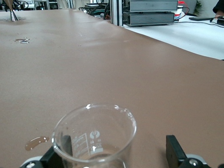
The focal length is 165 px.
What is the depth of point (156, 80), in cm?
28.6
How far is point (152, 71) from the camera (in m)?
0.320
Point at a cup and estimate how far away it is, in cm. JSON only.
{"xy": [94, 145], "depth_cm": 16.3}
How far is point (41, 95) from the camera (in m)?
0.243
